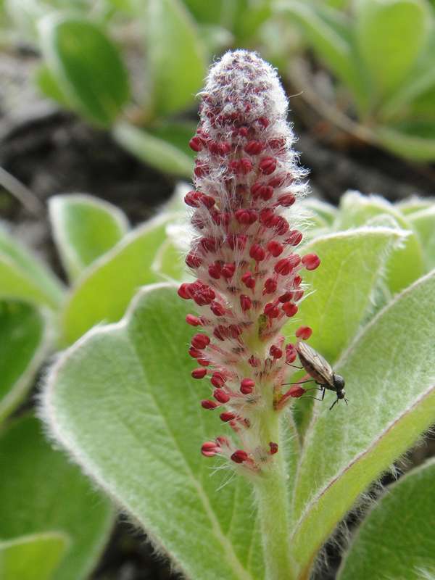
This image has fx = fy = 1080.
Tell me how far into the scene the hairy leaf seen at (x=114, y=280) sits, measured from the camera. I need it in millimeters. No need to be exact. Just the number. 93
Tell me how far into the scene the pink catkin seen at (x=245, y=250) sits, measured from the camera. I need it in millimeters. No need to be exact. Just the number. 65
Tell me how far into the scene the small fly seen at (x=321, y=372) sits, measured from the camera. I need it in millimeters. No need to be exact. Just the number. 67
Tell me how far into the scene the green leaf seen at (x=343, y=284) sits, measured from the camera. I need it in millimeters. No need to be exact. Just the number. 74
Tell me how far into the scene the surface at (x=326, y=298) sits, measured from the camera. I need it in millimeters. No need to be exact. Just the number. 74
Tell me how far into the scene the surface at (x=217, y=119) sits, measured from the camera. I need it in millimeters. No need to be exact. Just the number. 64
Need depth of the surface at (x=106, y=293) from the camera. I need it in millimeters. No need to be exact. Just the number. 95
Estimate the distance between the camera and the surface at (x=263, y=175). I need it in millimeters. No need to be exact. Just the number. 64
